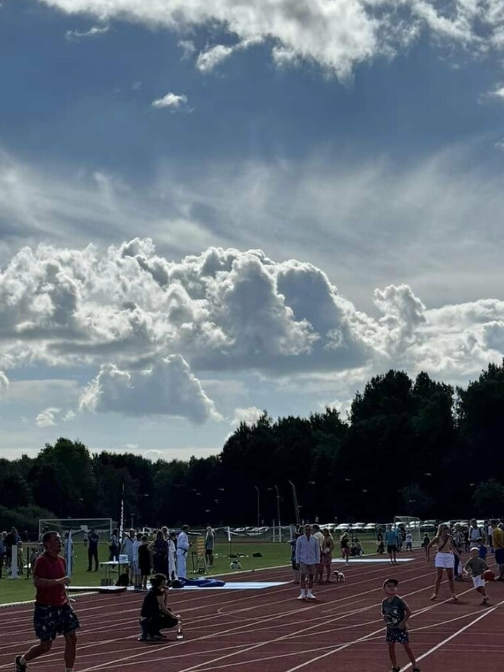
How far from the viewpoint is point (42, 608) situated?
47.4 feet

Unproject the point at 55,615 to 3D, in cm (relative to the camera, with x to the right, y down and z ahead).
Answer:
(-238, 337, 1432)

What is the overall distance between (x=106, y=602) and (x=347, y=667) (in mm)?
15558

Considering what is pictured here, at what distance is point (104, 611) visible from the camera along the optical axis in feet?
89.8

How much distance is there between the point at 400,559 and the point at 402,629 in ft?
132

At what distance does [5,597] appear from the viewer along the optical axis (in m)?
31.5

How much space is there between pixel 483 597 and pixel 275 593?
259 inches

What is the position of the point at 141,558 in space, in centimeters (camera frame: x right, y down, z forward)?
(-299, 601, 3223)

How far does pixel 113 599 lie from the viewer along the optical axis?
31648 mm

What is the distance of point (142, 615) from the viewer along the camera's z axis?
2004 cm

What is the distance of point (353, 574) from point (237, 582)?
6.01m

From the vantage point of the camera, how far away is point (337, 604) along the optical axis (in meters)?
28.4

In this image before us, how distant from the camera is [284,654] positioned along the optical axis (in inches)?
692

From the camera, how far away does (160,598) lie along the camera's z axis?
20.2m

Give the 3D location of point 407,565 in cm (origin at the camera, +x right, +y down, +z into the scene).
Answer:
(629, 927, 4859)

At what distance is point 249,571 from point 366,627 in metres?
23.3

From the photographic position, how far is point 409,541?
6683 centimetres
